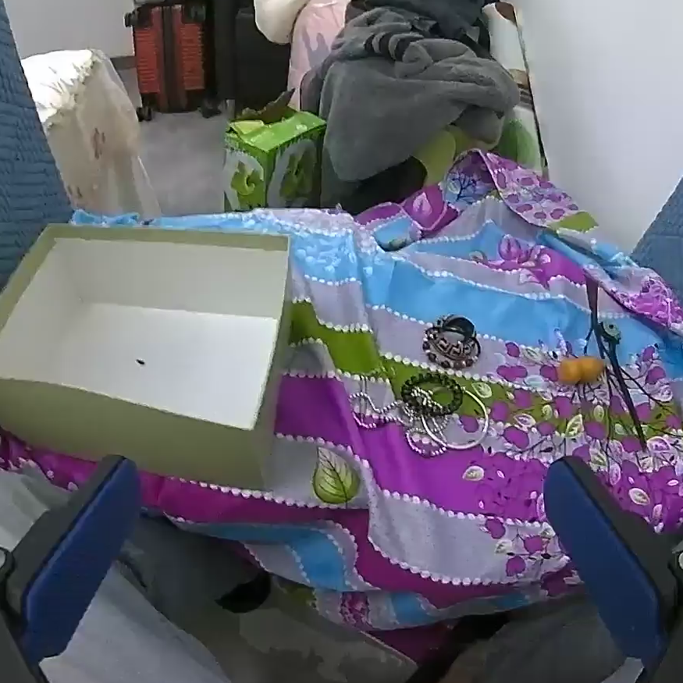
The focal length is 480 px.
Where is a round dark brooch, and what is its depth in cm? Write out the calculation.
Pixel: (452, 341)
Opposite edges: (425, 351), (477, 337)
Size in pixels = √((477 - 425)² + (351 - 337)²) = 54 px
Actual size ≈ 5.5 cm
Distance = focal length × actual size / size in pixels = 480 × 5.5 / 54 = 48.9 cm
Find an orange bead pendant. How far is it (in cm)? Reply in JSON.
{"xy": [581, 368], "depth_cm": 44.3}
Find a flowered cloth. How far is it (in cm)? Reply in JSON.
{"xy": [425, 493], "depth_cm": 36.4}
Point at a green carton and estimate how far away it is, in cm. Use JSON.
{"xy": [269, 161], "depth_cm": 82.5}
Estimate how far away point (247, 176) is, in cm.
85.9
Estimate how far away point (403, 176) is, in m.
0.812
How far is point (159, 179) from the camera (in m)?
1.318
